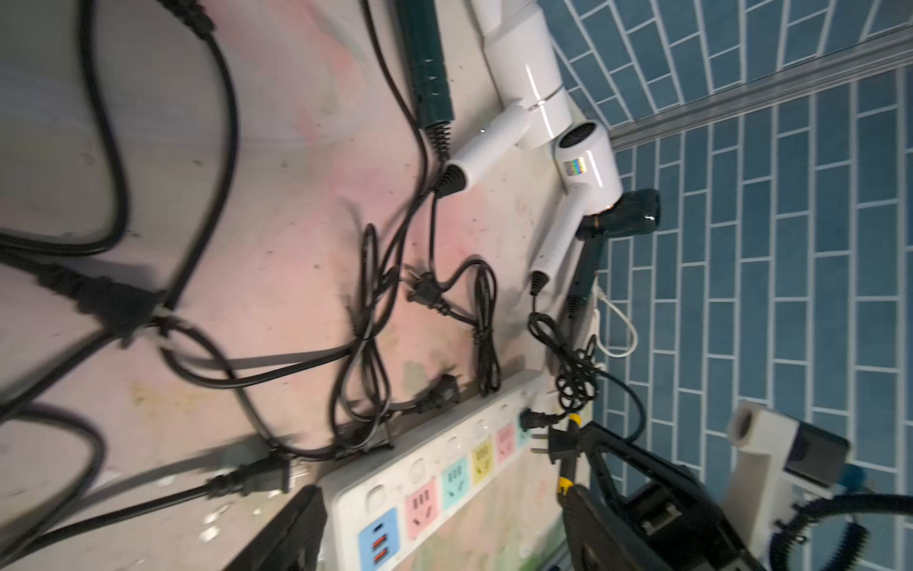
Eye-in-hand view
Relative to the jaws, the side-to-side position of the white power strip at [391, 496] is 4.0 cm to the left.
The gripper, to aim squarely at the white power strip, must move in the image down.
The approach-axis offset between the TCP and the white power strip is 8.9 cm.
